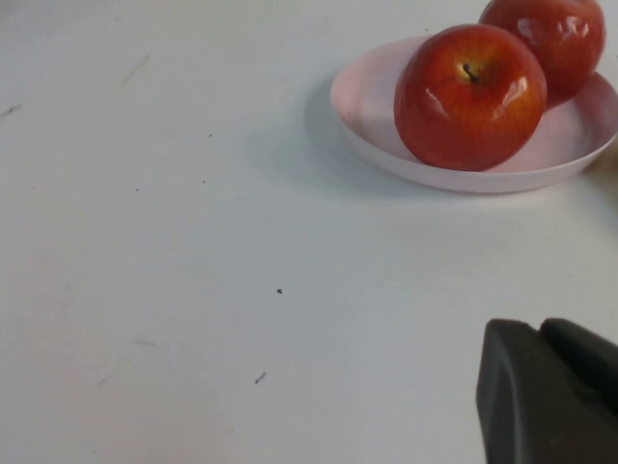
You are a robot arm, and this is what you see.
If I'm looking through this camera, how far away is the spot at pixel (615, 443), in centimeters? It's roughly 6.9cm from the lens.
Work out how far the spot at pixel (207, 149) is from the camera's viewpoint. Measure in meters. 0.396m from the camera.
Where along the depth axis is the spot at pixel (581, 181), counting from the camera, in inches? I'd estimate 13.5in.
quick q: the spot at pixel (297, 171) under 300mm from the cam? no
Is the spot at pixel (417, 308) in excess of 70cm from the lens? no
